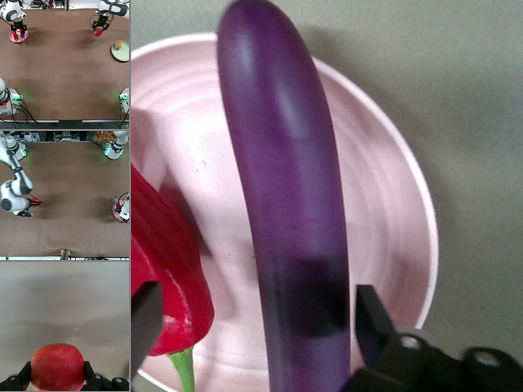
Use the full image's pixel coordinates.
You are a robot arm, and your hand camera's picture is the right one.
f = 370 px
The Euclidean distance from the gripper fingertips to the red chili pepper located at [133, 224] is 2.7 inches.
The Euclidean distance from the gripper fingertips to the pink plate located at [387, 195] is 3.0 inches.
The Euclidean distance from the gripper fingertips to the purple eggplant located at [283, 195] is 2.6 inches.
